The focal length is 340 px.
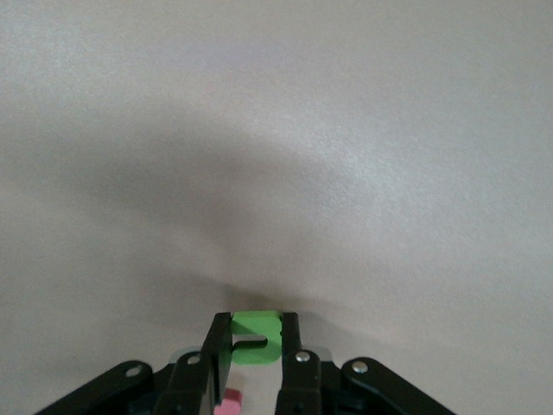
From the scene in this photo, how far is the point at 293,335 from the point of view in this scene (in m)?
0.14

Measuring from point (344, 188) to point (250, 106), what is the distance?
0.06 metres

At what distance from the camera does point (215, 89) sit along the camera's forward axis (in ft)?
0.51

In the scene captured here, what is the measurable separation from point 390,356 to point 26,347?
185mm

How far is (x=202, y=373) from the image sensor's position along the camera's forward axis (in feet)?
0.36

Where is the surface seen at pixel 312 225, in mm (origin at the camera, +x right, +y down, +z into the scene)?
(16, 8, 162)

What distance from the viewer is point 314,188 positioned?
0.16m

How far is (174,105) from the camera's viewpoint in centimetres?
15.5

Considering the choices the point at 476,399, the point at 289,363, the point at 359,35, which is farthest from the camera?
the point at 476,399

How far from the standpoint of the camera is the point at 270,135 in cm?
15.7

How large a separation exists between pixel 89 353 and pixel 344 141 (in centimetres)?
16.6

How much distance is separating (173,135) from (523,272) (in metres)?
0.18

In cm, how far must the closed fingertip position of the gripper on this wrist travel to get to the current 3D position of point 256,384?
3.2

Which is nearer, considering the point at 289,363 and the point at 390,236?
the point at 289,363

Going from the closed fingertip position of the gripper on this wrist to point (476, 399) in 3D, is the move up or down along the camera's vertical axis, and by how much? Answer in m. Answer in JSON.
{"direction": "down", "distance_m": 0.040}

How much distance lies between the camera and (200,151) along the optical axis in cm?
15.7

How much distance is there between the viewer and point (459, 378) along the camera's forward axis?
0.562ft

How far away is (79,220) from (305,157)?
4.44 inches

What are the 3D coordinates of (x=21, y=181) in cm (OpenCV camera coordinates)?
(-12.3, -1.3, 15.8)

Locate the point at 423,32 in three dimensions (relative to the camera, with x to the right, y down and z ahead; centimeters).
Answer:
(6.7, -8.1, 15.2)

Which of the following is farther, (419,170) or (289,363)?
(419,170)

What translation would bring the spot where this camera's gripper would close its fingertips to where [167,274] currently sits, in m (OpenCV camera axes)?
(-0.044, -0.027, 0.000)

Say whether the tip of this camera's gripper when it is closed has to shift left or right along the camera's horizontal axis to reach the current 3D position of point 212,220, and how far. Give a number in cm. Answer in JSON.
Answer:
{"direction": "left", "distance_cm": 2.1}

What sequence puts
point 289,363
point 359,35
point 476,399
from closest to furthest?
point 289,363, point 359,35, point 476,399

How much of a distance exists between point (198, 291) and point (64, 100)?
0.361 feet

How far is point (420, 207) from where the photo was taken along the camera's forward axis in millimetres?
161

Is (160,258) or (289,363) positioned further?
(160,258)
